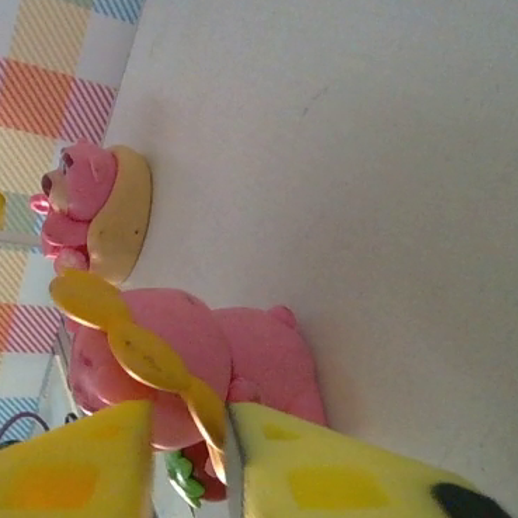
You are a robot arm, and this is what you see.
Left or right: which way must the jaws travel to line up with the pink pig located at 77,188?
Pretty sure it's left.
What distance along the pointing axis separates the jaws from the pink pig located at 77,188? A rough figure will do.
0.14 m more.
